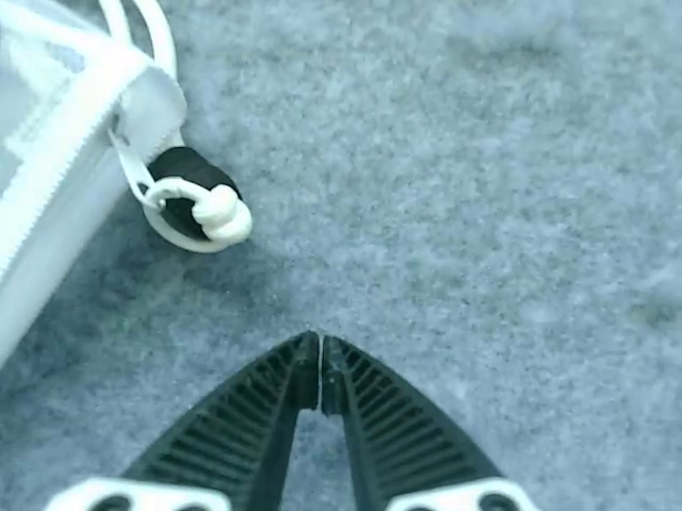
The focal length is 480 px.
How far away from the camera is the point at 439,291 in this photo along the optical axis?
0.14 m

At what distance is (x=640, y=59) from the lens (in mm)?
144

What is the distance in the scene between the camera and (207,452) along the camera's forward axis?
0.279 feet

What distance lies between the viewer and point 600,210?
0.14m

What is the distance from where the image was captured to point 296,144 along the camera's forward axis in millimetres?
143

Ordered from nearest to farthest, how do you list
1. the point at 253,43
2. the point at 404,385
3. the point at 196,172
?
the point at 404,385 → the point at 196,172 → the point at 253,43

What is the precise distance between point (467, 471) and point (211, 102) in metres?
0.12

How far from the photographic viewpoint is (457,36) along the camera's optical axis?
14.6cm

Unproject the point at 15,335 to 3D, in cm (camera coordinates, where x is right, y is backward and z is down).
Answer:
(-8.2, -11.6, 1.9)

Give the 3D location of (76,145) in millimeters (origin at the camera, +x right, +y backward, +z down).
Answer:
(-60, -104, -24)

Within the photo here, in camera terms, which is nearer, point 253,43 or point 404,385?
point 404,385

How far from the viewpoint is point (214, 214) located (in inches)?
4.53

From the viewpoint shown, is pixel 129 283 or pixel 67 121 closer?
pixel 67 121

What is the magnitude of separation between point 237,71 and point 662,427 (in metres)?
0.16

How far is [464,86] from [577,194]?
46 mm

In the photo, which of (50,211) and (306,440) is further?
(306,440)

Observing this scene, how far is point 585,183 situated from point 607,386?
0.06 metres

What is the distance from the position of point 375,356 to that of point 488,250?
4.4 cm

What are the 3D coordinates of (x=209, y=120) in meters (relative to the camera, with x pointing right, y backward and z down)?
(-0.043, -0.145, -0.041)

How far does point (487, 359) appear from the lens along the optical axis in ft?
0.44

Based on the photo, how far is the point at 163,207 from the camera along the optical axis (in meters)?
0.12

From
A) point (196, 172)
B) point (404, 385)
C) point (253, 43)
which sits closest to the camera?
point (404, 385)

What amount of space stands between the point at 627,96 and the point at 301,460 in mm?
141
